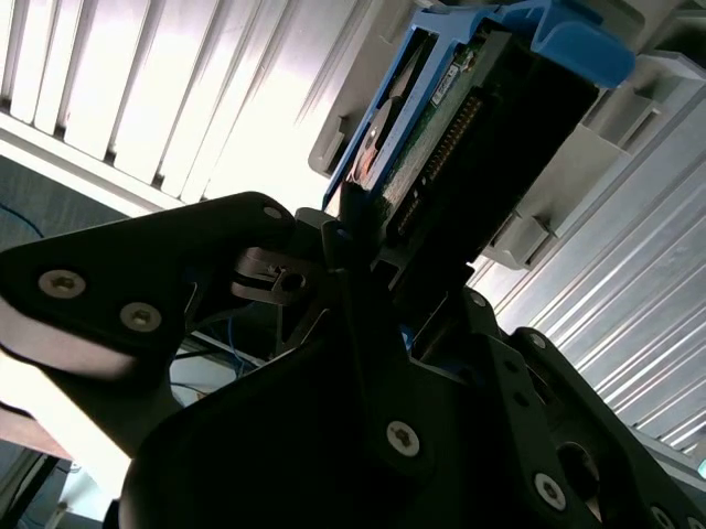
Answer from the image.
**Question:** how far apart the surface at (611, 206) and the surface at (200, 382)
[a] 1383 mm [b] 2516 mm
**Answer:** a

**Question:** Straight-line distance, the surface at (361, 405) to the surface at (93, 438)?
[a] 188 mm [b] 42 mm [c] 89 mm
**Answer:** b

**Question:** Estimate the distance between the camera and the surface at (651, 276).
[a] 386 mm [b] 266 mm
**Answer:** a

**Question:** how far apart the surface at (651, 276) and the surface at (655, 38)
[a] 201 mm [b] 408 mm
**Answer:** a

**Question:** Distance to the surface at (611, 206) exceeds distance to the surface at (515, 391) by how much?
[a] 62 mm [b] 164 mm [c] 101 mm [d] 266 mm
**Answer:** d

